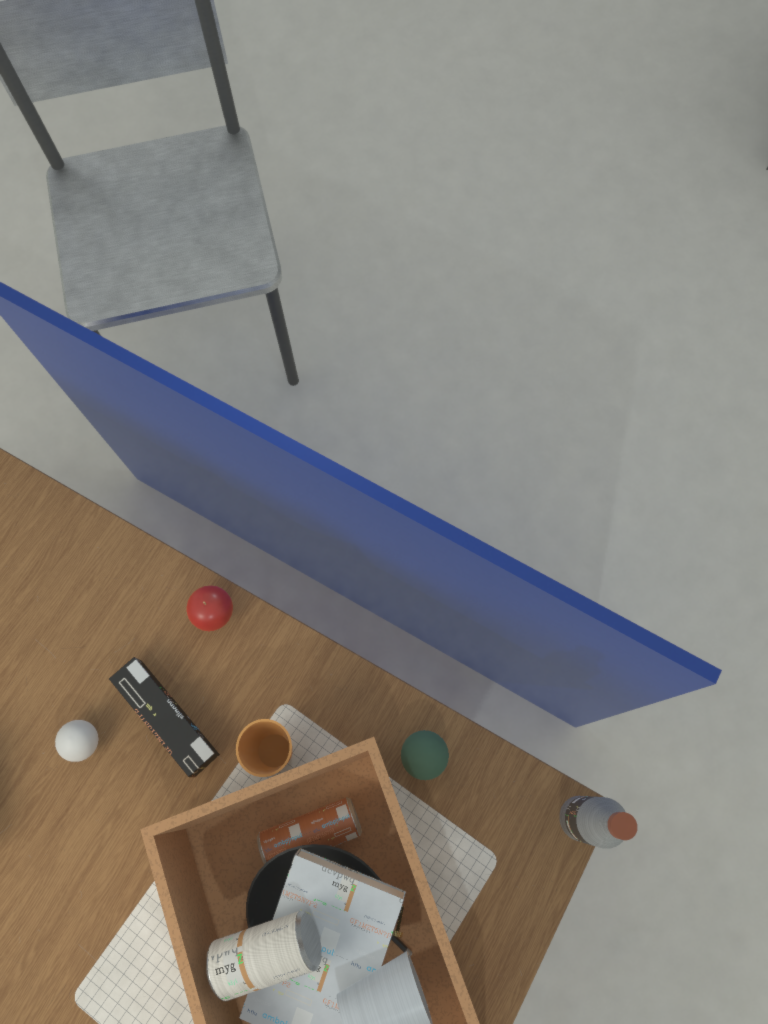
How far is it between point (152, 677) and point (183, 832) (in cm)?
21.6

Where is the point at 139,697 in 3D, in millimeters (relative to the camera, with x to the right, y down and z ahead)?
(-344, 261, 1191)

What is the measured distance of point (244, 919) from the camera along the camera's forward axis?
44.74 inches

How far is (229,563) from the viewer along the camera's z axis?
2.002 metres

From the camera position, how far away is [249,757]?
3.766 feet

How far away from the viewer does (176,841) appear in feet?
3.619

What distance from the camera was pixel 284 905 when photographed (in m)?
1.029

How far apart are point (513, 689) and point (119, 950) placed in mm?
996

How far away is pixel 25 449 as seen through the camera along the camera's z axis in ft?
6.877

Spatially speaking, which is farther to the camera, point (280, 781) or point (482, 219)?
point (482, 219)

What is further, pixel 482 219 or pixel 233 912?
pixel 482 219

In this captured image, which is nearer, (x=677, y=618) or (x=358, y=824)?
(x=358, y=824)

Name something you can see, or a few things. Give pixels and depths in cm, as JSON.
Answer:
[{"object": "cup", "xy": [386, 996], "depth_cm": 95.6}]

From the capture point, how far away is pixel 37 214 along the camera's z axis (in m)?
2.308

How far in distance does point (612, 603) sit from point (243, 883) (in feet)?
3.695

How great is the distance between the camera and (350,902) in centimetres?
101.9

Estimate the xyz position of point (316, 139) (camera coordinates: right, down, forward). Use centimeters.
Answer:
(-19.0, -104.6, 237.6)

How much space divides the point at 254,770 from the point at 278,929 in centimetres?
20.3
